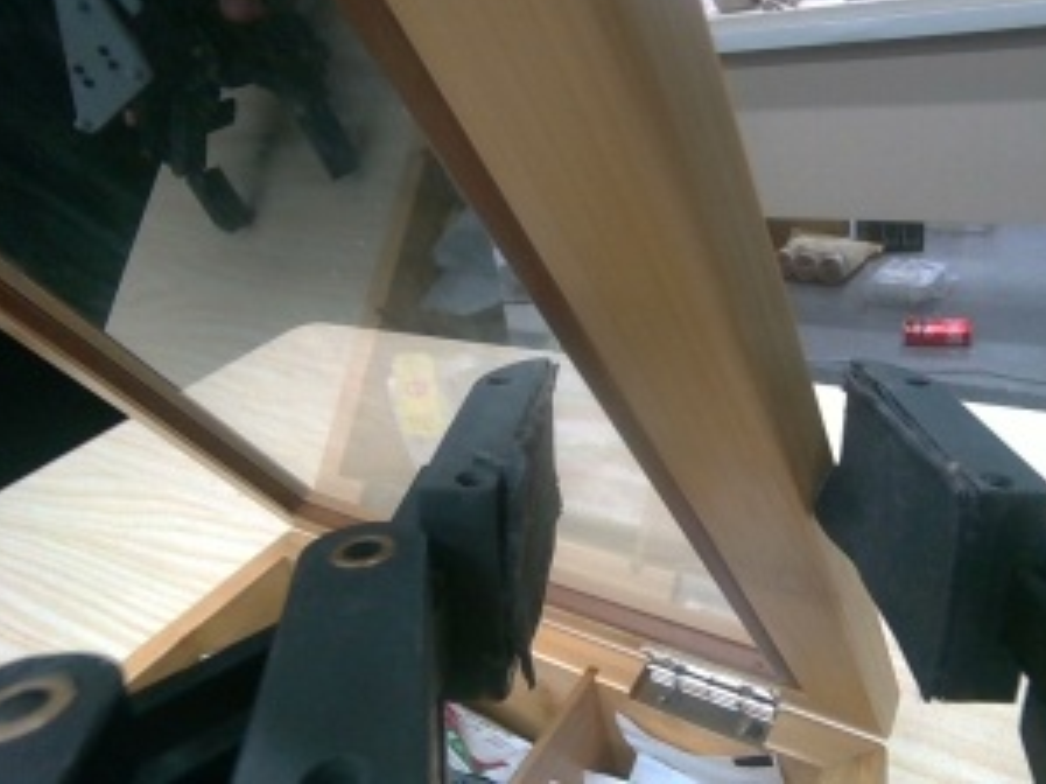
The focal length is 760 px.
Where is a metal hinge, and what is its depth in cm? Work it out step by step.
Location: (708, 698)
Opposite edges: (641, 673), (772, 722)
Apparent span = sqrt((772 - 641)^2 + (722 - 673)^2) = 140 px
Actual span ≈ 3.8 cm
Depth = focal length * actual span / apparent span = 760 * 3.8 / 140 = 20.6 cm
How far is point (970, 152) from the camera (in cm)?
137.7
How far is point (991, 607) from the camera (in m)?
0.07
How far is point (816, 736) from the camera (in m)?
0.19
